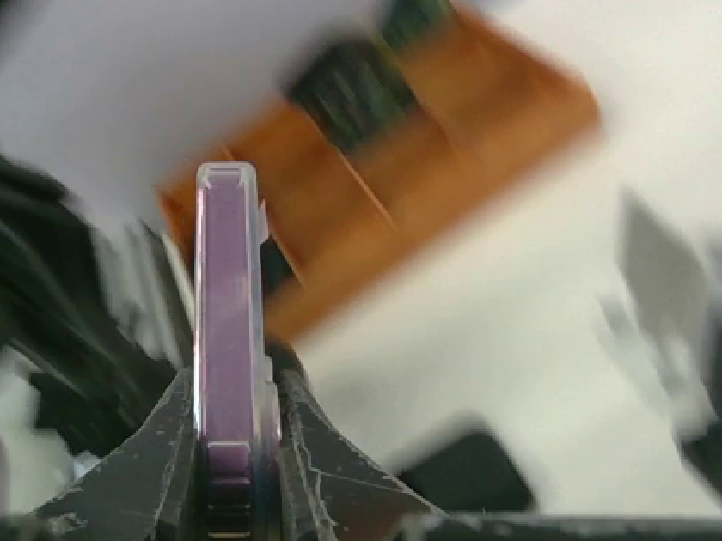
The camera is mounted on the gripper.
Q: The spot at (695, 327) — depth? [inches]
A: 16.3
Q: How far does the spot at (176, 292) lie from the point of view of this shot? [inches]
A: 28.1
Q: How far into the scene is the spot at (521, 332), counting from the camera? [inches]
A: 20.5
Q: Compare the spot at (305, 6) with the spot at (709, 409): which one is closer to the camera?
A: spot at (709, 409)
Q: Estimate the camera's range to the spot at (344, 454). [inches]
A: 3.9
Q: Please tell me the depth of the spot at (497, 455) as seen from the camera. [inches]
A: 18.3
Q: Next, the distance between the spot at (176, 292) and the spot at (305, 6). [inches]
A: 12.5
